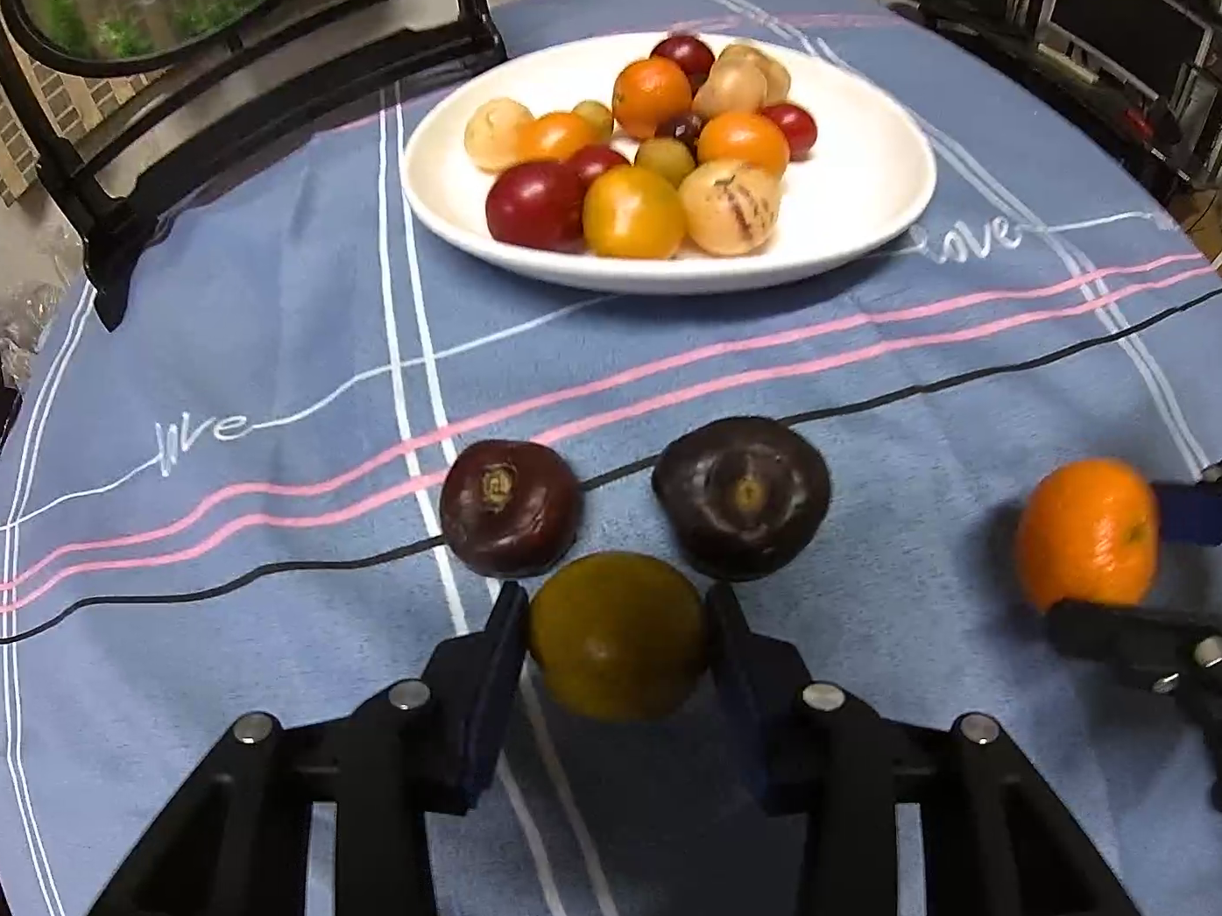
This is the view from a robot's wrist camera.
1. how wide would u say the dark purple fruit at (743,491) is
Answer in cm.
4.6 cm.
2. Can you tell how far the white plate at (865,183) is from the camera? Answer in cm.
21.3 cm.
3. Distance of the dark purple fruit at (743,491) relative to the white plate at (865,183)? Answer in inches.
7.1 in.
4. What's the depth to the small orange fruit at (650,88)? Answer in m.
0.218 m.
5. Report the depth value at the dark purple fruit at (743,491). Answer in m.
0.139 m.
